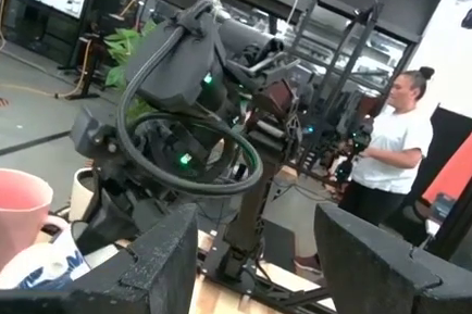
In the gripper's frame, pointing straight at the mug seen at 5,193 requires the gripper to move down.
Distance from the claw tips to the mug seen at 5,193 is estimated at 39.5 cm.
